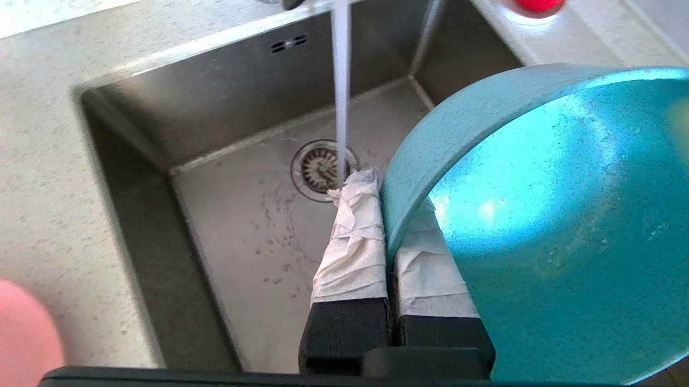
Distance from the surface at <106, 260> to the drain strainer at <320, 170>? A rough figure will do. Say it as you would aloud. Thirty-five centimetres.
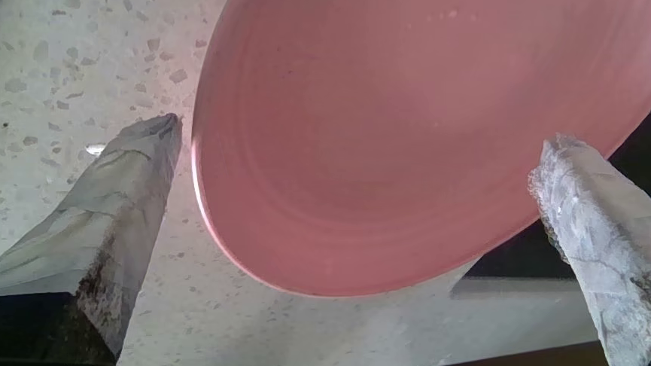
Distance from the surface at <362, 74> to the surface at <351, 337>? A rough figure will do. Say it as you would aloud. Twenty-one centimetres.
